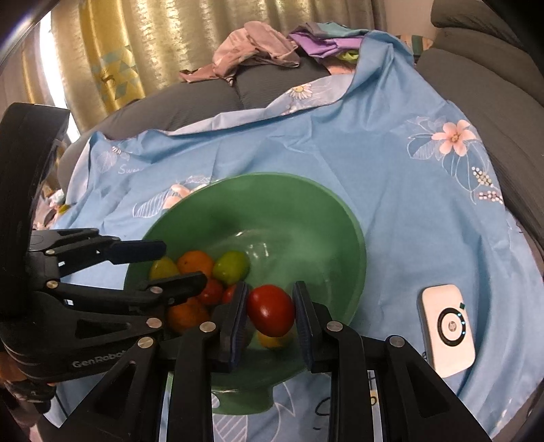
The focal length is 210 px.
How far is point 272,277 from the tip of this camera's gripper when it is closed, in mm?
82

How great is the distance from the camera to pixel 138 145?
460 millimetres

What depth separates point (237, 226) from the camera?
0.243 metres

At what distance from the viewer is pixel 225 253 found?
216 mm

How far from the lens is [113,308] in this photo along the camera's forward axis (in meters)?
0.075

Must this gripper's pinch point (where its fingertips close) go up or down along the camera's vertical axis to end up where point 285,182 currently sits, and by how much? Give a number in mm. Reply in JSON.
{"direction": "up", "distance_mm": 87}

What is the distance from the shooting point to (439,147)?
315mm

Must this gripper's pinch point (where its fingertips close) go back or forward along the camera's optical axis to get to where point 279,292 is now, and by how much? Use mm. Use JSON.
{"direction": "back", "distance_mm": 21}

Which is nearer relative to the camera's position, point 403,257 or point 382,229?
point 403,257

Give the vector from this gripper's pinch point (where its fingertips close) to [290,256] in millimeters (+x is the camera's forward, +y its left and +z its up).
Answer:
(89, -19, 13)

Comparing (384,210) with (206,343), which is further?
(384,210)

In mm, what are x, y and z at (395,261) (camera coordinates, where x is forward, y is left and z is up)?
(206, -142, -32)

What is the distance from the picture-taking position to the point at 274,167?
361 mm

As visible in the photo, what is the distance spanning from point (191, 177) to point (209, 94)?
0.299 metres

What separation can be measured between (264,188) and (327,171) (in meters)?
0.165

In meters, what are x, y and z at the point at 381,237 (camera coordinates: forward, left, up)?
(0.230, -0.135, -0.005)

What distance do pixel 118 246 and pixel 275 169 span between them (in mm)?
288

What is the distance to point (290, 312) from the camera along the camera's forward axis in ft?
0.338

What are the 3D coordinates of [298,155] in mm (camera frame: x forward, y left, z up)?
(381, -53, 149)

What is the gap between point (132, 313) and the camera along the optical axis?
0.083 metres

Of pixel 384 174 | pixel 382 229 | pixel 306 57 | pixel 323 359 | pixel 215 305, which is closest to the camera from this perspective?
pixel 323 359

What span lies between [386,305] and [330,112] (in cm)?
44.2

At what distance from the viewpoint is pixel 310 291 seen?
0.611 ft

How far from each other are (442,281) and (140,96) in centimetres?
125.2

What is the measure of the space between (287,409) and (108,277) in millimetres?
312

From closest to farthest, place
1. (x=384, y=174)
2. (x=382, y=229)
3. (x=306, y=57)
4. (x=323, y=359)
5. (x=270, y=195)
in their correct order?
1. (x=323, y=359)
2. (x=270, y=195)
3. (x=382, y=229)
4. (x=384, y=174)
5. (x=306, y=57)

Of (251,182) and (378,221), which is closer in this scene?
(251,182)
